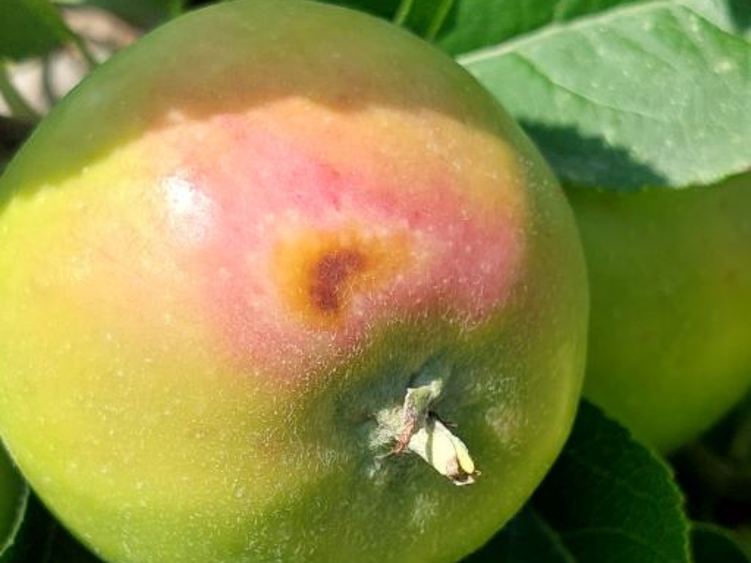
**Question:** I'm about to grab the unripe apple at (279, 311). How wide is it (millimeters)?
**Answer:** 63 mm

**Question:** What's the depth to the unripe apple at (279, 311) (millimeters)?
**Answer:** 228 mm

